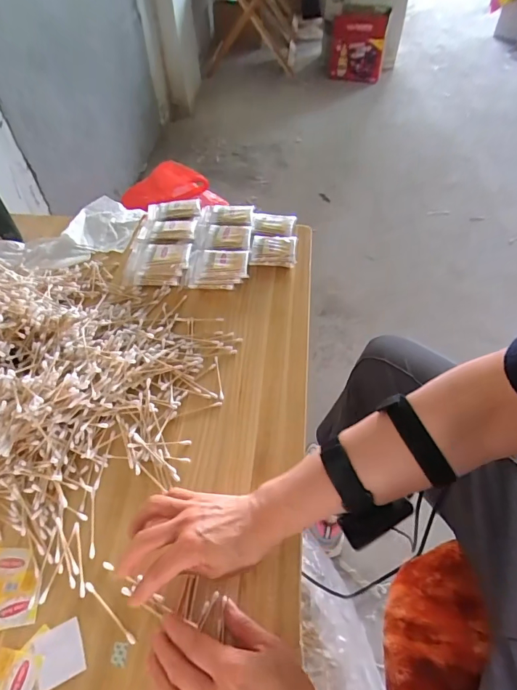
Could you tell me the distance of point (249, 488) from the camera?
495mm

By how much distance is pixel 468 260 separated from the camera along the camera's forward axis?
1431 millimetres

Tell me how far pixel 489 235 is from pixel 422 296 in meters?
0.358

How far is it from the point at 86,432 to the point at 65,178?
107.2cm

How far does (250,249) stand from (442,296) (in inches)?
38.14

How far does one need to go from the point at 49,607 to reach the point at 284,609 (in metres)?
0.228

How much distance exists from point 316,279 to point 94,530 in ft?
3.467

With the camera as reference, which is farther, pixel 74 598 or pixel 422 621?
pixel 422 621

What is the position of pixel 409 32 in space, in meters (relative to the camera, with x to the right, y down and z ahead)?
(0.798, -1.648, 2.149)

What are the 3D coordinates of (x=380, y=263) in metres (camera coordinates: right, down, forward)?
(0.414, -0.278, 1.387)

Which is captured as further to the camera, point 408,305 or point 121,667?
point 408,305

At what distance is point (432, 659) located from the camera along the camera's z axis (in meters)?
0.424

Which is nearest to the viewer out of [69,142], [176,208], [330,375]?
[176,208]

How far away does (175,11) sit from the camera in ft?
6.073

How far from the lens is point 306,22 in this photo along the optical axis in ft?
5.132

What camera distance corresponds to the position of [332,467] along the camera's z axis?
14.38 inches

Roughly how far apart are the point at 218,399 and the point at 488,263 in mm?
1286

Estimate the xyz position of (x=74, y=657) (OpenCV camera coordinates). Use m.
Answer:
(-0.168, 0.285, 0.372)

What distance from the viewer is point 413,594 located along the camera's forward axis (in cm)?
46.3

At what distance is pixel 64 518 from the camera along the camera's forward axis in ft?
1.458

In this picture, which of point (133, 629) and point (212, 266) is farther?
point (212, 266)

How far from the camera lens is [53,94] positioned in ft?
3.931

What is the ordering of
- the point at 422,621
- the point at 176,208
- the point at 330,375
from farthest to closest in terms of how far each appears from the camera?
the point at 330,375 → the point at 176,208 → the point at 422,621
